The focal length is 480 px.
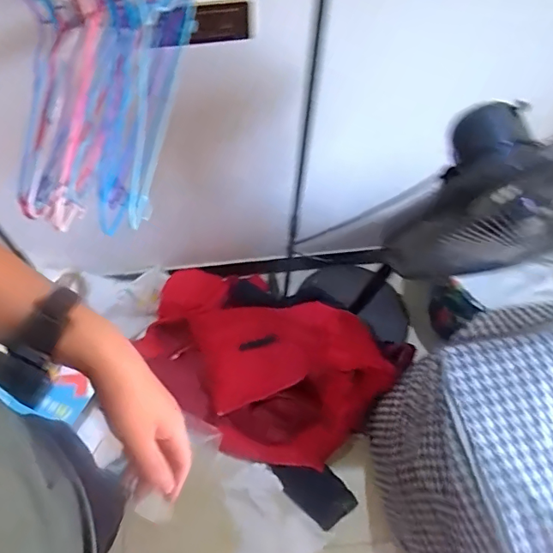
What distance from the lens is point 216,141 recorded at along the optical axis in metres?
0.98

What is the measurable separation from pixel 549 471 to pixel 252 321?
0.75 metres

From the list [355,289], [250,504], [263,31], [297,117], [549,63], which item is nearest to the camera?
[549,63]

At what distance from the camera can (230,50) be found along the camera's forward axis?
82.7 centimetres

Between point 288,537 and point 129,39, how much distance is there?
1211 millimetres

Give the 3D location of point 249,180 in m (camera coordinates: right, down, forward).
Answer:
(-0.060, -0.205, 1.011)

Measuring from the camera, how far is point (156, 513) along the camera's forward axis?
4.095ft

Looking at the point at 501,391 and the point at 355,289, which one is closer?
the point at 501,391

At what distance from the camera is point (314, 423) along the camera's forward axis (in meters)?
1.28

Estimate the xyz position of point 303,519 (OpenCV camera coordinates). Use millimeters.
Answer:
(64, 611, 1306)

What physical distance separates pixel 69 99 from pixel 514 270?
1.07 meters

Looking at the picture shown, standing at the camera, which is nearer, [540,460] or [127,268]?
[540,460]

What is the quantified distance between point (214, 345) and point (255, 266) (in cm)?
27.9

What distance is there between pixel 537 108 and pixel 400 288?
864mm

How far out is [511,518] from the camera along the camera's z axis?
0.82m

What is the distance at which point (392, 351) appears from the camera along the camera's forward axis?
1307 mm

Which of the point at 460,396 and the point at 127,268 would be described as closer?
the point at 460,396

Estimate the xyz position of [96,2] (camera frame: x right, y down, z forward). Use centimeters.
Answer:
(-20.0, -30.5, 49.7)

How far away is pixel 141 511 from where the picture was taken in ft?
4.08

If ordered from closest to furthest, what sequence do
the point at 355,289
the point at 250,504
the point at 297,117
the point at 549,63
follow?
1. the point at 549,63
2. the point at 297,117
3. the point at 250,504
4. the point at 355,289

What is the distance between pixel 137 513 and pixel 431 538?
2.246 ft

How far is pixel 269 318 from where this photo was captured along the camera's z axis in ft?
4.45

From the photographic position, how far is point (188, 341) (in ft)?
4.65
